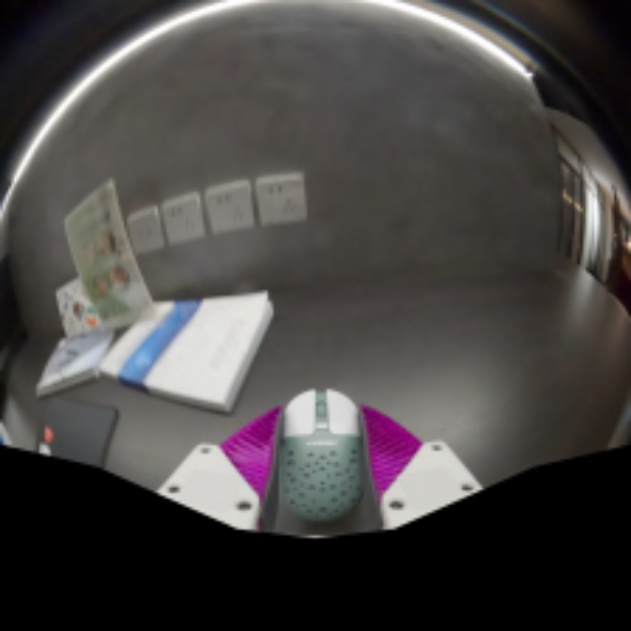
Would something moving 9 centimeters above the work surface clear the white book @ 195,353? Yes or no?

Yes.

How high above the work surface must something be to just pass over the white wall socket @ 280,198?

22 centimeters.

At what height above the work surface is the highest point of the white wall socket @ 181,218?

23 centimeters.

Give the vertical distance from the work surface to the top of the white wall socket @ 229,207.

23 centimeters.

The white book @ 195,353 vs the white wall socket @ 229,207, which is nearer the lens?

The white book.

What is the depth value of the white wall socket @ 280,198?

42 centimeters.

